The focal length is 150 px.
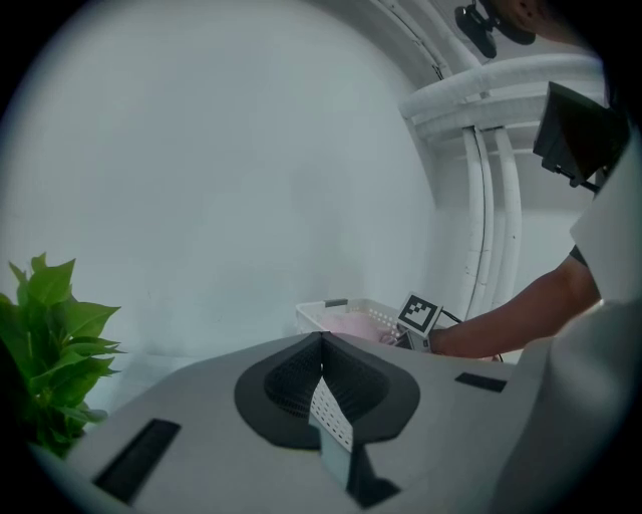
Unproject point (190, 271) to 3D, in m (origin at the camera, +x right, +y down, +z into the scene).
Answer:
(-0.314, 0.031, 0.294)

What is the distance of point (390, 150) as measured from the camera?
0.594 metres

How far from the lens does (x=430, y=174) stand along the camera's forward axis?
84.0 centimetres

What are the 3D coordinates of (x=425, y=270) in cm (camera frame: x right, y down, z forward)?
(71.4, 8.3, 91.8)

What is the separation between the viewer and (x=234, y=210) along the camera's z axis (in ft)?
1.087

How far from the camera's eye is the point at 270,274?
1.312ft

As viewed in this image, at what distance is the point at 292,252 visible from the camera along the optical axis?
0.425m

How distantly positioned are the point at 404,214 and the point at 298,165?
576mm

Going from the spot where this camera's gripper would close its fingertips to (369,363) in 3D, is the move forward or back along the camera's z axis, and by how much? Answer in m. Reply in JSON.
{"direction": "back", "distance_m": 0.050}

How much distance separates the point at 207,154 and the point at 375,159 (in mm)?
596

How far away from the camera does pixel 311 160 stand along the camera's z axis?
41.2cm

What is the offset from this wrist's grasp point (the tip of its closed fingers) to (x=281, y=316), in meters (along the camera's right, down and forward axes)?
(-0.130, 0.122, 0.321)

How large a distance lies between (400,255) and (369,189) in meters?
0.374

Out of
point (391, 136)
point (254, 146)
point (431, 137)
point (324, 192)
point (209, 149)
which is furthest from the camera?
point (431, 137)

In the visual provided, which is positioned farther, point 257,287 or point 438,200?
point 438,200

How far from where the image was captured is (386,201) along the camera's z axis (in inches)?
23.97

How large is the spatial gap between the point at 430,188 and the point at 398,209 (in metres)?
0.485

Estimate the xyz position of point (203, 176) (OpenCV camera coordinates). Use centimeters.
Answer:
(-28.1, -19.6, 27.8)

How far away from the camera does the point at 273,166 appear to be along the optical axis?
361 millimetres

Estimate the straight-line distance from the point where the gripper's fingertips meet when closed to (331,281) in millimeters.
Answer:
402

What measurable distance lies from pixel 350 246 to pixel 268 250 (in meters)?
0.285

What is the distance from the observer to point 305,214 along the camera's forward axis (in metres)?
0.429

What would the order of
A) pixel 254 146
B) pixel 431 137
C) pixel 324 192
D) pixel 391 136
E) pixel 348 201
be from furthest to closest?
pixel 431 137
pixel 391 136
pixel 348 201
pixel 324 192
pixel 254 146

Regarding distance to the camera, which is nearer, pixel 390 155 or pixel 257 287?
pixel 257 287

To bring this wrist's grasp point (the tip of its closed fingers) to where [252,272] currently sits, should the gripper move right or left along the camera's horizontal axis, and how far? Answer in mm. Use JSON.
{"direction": "left", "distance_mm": 190}

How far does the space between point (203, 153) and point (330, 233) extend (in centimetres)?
42.0

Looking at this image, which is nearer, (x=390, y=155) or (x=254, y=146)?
(x=254, y=146)
